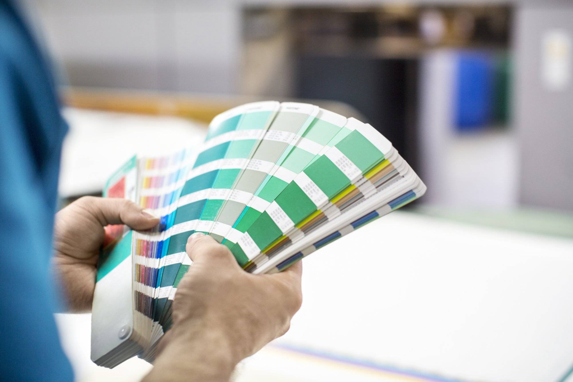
Query: depth from camera for the pantone color guide at pixel <240, 206>
Give it in cm. Format: JSON
Result: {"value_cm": 62.5}
